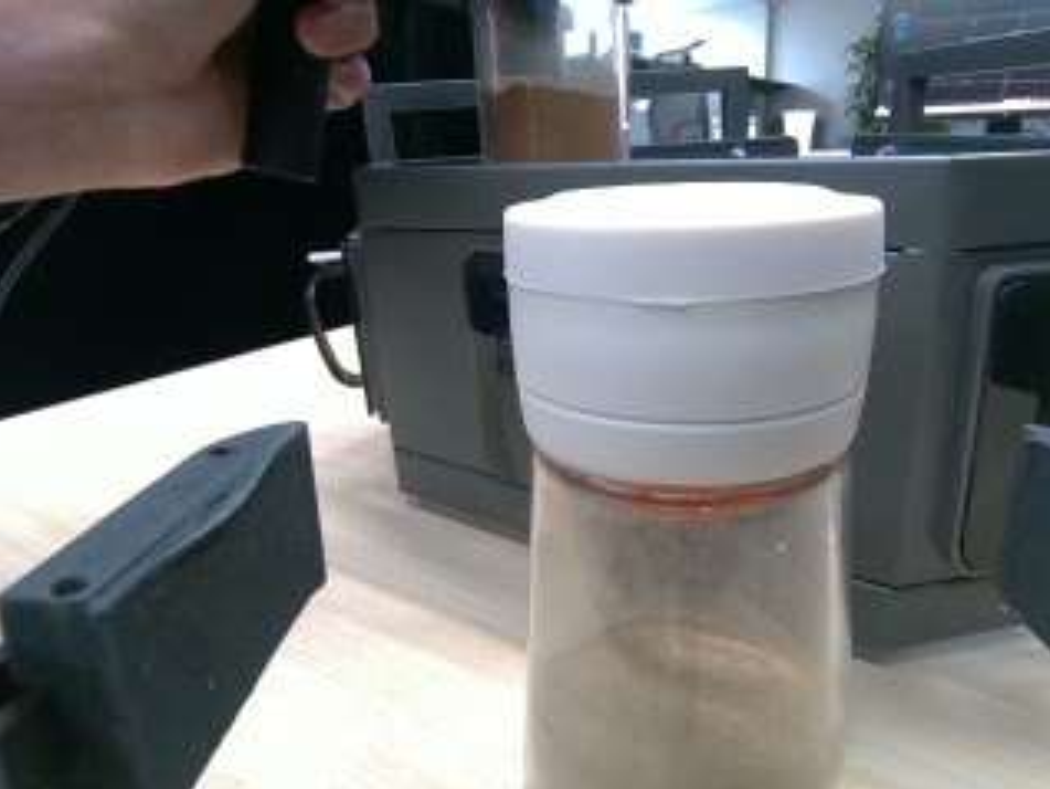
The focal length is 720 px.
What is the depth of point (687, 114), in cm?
311.7
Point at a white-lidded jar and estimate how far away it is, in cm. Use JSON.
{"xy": [693, 286], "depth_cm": 8.8}
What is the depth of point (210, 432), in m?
0.401
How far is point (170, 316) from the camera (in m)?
1.348
